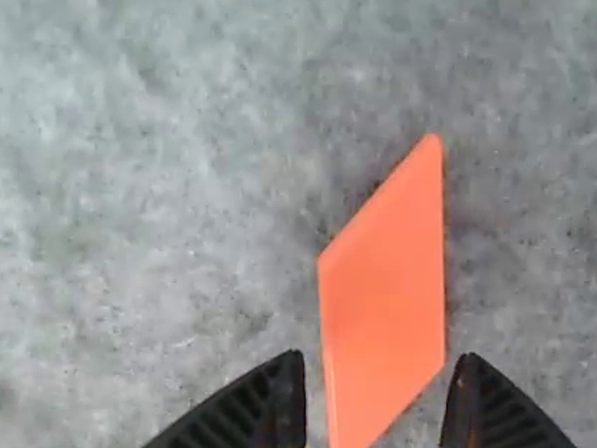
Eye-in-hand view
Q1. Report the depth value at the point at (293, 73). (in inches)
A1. Roughly 5.4 in from the viewpoint.

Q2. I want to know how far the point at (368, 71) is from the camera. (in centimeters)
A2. 13.6 cm, roughly.

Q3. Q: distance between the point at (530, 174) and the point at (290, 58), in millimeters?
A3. It comes to 56 mm.

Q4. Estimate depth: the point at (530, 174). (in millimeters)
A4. Close to 137 mm.

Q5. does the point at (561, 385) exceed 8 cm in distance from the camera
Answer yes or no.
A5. Yes

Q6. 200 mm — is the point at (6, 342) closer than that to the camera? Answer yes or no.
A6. Yes

